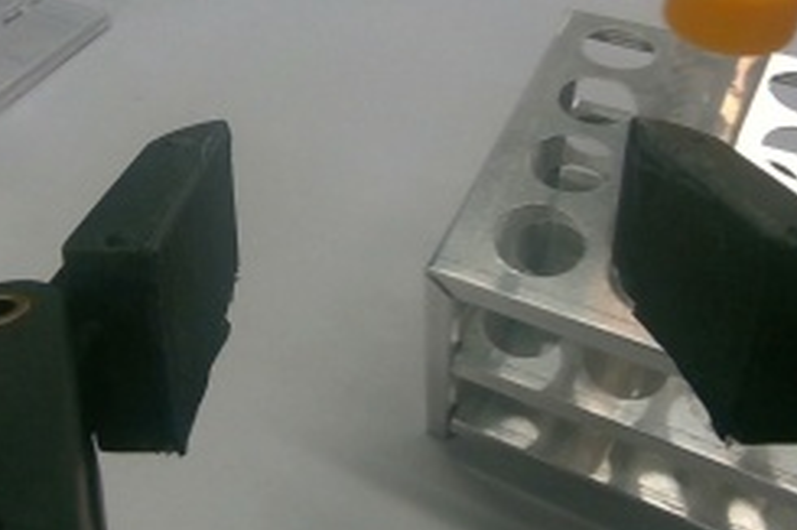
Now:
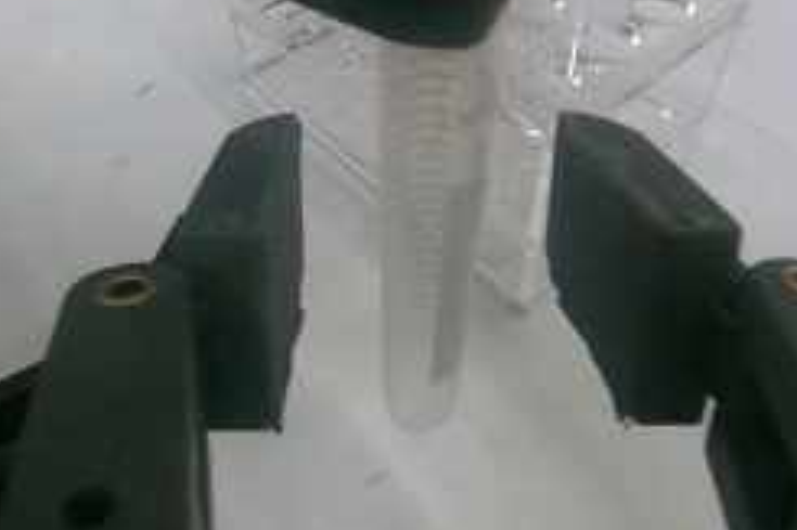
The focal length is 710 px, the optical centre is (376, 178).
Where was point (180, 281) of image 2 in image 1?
on the gripper
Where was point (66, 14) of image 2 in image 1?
out of view
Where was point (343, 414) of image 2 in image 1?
out of view
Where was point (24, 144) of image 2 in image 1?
out of view
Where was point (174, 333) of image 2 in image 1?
on the gripper
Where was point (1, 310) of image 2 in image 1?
out of view
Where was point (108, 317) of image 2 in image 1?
on the gripper
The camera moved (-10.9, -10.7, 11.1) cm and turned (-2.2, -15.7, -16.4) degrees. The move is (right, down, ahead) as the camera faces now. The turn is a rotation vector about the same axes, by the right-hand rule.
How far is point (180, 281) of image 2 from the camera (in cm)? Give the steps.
Same point in image 1: it moves with the camera, so can't triangulate
Depth ≈ 7.2 cm
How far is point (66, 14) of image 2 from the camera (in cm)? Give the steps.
Same point in image 1: out of view, so can't triangulate
Depth ≈ 32.8 cm
